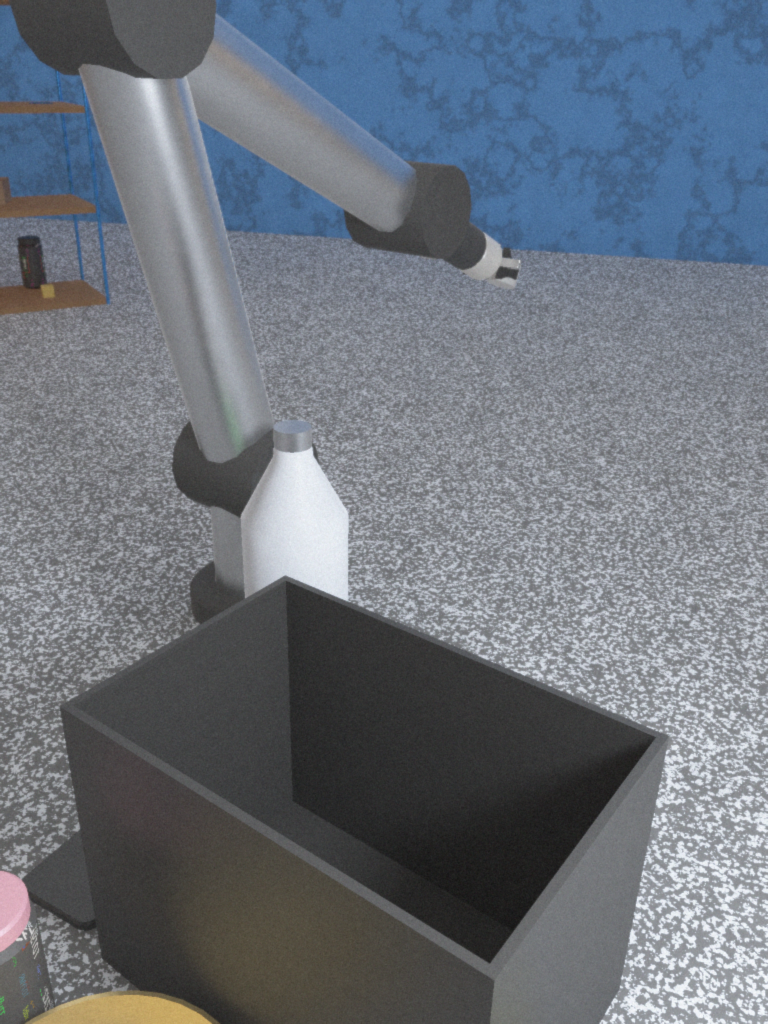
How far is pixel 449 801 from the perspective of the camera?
66.3cm

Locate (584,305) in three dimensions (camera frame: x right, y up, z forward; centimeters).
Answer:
(53.0, 54.6, 243.5)

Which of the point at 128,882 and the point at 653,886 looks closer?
the point at 128,882

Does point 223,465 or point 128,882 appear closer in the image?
point 128,882

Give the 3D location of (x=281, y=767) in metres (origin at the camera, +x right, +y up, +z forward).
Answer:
(-0.084, -0.209, 0.754)

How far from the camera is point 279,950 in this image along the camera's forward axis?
19.39 inches

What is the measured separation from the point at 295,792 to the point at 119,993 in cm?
23.6

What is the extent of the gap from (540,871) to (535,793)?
6.5cm

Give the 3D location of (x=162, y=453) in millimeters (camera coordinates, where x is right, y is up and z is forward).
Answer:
(-354, 93, 1471)

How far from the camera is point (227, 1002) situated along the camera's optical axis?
0.551 metres

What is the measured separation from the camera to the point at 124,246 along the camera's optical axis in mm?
3058

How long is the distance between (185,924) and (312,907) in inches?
5.23

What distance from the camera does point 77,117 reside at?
333.7 centimetres

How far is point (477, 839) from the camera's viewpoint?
0.659m

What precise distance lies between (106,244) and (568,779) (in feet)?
9.548

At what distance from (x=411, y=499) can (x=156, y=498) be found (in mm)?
366

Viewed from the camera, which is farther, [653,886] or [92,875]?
[653,886]

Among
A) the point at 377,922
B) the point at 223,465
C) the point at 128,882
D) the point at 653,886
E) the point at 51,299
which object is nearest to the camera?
the point at 377,922

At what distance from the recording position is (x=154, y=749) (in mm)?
621

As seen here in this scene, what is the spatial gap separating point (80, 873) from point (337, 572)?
30.2 cm

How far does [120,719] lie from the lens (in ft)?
1.925

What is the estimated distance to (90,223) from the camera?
11.357 ft

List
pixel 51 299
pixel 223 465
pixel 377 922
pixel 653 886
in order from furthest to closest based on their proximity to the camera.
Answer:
pixel 51 299
pixel 223 465
pixel 653 886
pixel 377 922
